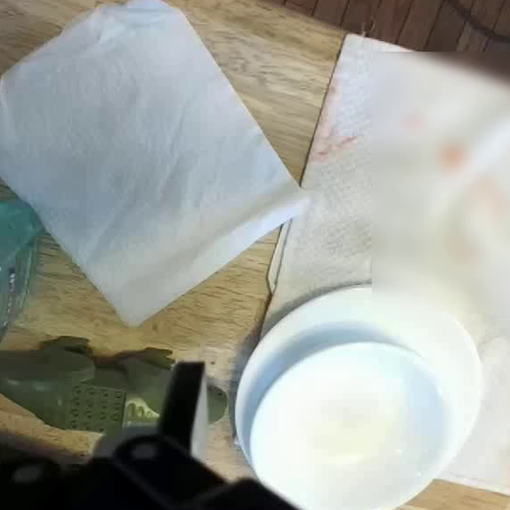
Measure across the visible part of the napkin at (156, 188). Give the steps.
Real size: about 16.4 cm
Edge pixels: (52, 40), (214, 271)
Apparent size = sqrt((214 - 52)^2 + (271 - 40)^2) = 282 px
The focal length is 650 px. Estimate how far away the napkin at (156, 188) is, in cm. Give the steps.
Depth = focal length * real size / apparent size = 650 * 16.4 / 282 = 37.8 cm
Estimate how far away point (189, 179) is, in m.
0.404
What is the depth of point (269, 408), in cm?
41.7
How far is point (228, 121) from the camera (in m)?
0.395
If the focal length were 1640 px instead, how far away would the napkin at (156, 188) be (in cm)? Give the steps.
Depth = focal length * real size / apparent size = 1640 * 16.4 / 282 = 95.4 cm
